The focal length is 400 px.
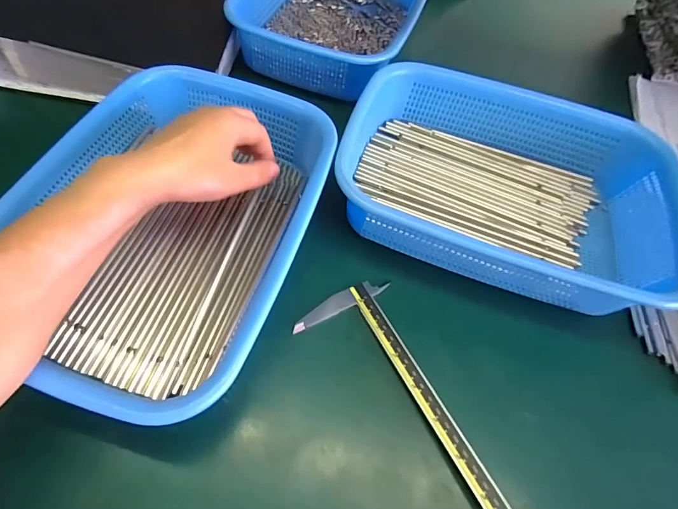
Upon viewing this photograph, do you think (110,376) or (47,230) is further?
(110,376)

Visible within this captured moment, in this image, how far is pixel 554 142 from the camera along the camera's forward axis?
43.9 cm

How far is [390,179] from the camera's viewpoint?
39.1cm

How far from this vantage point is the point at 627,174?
415mm

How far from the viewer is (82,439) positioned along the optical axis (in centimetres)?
25.8

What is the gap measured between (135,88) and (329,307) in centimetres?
26.5

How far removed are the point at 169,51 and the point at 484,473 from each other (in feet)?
2.319

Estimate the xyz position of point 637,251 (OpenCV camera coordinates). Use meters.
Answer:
(0.257, -0.005, 0.382)

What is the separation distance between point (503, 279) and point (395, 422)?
146 mm

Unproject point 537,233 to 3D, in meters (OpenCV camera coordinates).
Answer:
(0.174, -0.021, 0.380)

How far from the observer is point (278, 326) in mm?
324

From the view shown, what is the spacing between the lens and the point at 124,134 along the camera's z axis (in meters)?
0.352

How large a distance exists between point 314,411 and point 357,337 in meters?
0.065

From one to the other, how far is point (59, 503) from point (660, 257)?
0.472m

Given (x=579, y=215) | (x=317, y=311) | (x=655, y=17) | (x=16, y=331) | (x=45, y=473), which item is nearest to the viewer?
(x=16, y=331)

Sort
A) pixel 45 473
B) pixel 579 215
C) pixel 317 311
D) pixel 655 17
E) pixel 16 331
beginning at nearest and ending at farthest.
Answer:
1. pixel 16 331
2. pixel 45 473
3. pixel 317 311
4. pixel 579 215
5. pixel 655 17

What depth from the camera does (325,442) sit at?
0.979ft

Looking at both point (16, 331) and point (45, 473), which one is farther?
point (45, 473)

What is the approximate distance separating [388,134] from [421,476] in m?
0.316

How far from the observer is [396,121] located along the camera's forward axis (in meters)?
0.447

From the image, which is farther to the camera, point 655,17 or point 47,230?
point 655,17

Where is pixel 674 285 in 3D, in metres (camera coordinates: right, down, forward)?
(0.247, 0.021, 0.332)

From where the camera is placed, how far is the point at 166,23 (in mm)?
609
